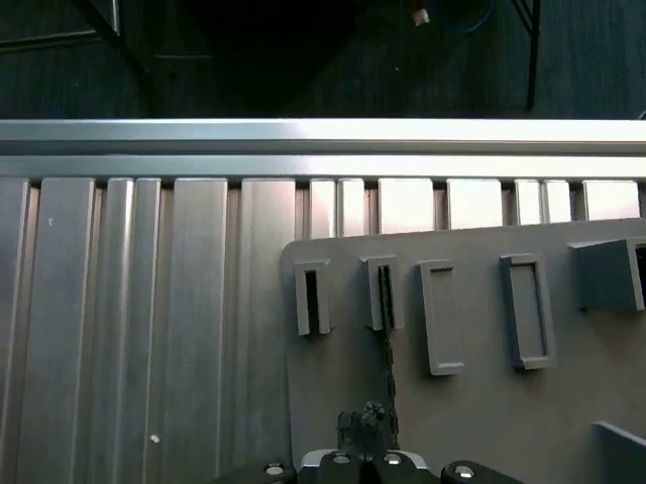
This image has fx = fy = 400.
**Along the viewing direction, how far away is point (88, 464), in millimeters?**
Roughly 214 millimeters

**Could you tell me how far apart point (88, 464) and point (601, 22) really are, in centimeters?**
Roughly 148.2 centimeters

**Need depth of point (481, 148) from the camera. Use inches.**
Roughly 9.2 inches

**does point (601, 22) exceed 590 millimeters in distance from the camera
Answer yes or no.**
Yes

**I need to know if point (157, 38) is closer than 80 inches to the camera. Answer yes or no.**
Yes

